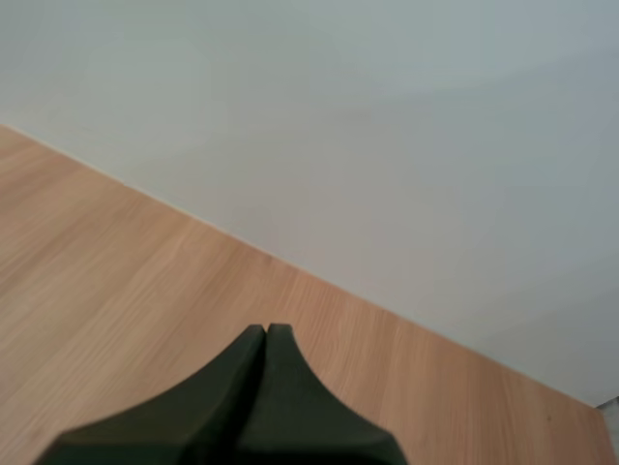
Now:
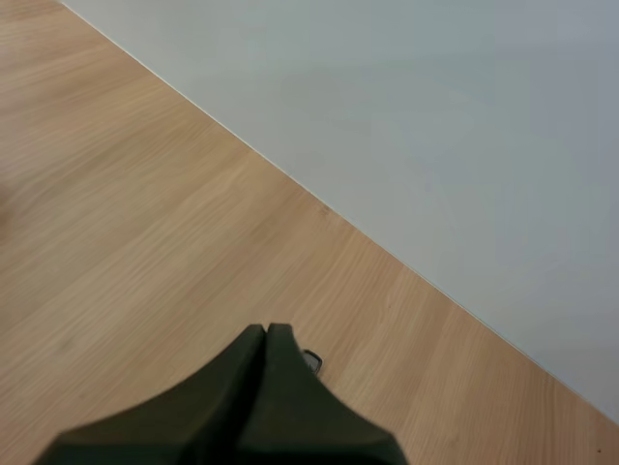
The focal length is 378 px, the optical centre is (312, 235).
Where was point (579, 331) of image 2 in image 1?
[504, 316]
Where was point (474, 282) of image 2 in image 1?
[410, 294]
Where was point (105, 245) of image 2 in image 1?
[62, 332]
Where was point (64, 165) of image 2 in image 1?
[8, 264]
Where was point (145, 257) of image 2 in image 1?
[103, 335]
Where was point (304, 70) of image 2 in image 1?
[224, 141]
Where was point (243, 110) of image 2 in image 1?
[177, 184]
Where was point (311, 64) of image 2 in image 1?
[230, 135]
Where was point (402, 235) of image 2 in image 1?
[341, 267]
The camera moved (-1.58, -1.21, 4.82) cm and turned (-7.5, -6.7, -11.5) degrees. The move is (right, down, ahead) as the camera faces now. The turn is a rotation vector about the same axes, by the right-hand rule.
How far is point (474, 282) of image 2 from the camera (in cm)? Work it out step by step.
In image 1: (410, 294)
Lens distortion: small
With the camera's turn undone = (410, 294) rotated by (7.5, 6.7, 11.5) degrees = (447, 269)
Shift in x = 447 - 474 = -27 px
Pixels from centre = 447 - 312 = 135 px
Depth = (focal length * move right - pixels from centre * move ahead) / shift = (378 * (-1.58) - 135 * 4.82) / (-27) = (-597.24 - 650.7) / (-27) = -1247.94 / (-27) = 46.2 cm
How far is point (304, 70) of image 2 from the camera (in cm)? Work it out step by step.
In image 1: (224, 141)
Lens distortion: small
With the camera's turn undone = (224, 141) rotated by (7.5, 6.7, 11.5) degrees = (292, 77)
Shift in x = 292 - 304 = -12 px
Pixels from centre = 292 - 312 = -20 px
Depth = (focal length * move right - pixels from centre * move ahead) / shift = (378 * (-1.58) - (-20) * 4.82) / (-12) = (-597.24 - (-96.4)) / (-12) = -500.84 / (-12) = 41.7 cm
